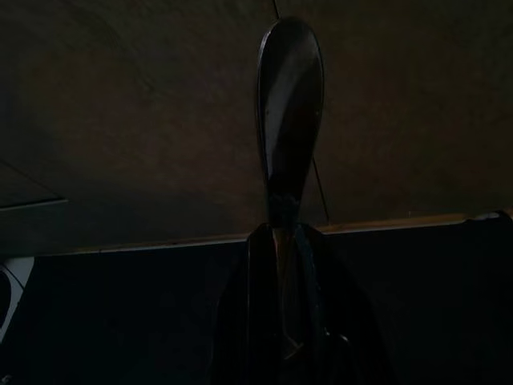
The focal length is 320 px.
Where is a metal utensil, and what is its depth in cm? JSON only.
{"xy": [286, 136], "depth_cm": 10.0}
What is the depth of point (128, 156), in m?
0.514
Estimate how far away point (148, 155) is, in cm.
50.9
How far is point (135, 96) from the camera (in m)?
0.406
